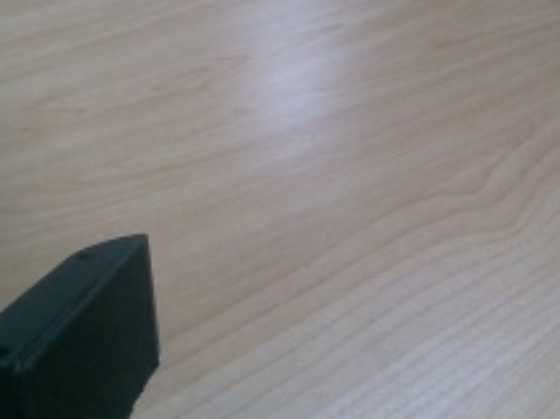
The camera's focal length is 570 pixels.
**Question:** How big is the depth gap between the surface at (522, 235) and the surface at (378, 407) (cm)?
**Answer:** Around 5.1 cm

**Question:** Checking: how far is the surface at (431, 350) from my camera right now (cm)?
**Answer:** Around 21.1 cm

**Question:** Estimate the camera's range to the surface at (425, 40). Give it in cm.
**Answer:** Around 35.9 cm

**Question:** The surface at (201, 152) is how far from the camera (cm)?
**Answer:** Around 29.0 cm

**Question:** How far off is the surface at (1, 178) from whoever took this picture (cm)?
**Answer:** Around 28.0 cm

